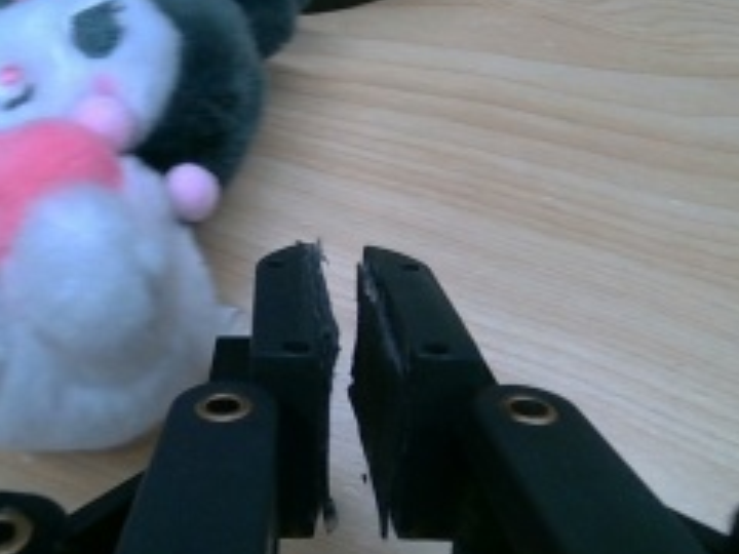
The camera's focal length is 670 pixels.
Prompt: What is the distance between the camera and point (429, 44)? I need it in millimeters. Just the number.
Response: 198

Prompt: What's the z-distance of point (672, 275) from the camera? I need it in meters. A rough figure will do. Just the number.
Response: 0.16

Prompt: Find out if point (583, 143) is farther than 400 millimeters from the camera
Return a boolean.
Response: false

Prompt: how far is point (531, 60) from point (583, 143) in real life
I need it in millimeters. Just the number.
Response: 34

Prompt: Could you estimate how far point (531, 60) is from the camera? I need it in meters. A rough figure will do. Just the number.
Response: 0.20

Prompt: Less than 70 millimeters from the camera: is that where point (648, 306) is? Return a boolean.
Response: false

